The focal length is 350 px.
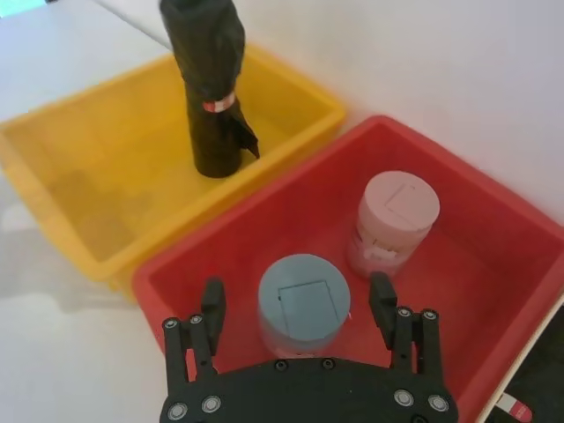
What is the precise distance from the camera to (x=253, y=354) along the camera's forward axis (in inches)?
9.57

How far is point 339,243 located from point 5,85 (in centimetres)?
43.3

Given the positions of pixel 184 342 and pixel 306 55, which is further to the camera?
pixel 306 55

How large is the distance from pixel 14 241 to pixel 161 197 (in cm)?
12.4

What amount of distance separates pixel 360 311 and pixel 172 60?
0.940ft

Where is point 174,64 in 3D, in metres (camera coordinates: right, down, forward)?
(-0.105, -0.144, 0.337)

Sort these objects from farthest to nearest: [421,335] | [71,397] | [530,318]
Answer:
[71,397] → [530,318] → [421,335]

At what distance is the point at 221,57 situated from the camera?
229mm

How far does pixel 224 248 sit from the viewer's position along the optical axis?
239 millimetres

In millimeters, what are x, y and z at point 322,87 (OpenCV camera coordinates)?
(36, -113, 316)

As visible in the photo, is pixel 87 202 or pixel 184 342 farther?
pixel 87 202

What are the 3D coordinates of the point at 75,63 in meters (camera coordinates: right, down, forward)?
(-0.266, -0.191, 0.440)

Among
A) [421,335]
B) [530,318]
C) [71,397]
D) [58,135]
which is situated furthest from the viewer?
[58,135]

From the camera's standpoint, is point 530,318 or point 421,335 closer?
point 421,335

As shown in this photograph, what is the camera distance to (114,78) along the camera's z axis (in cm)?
31.3

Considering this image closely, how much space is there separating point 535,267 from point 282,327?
0.20 m

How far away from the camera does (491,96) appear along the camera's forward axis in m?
0.23

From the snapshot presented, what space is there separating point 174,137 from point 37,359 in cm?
22.9

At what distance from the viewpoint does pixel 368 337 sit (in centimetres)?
25.3

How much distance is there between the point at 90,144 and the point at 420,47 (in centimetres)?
29.8

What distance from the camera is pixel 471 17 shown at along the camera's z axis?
0.711ft

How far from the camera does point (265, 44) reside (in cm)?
35.5

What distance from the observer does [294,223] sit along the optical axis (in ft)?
0.95
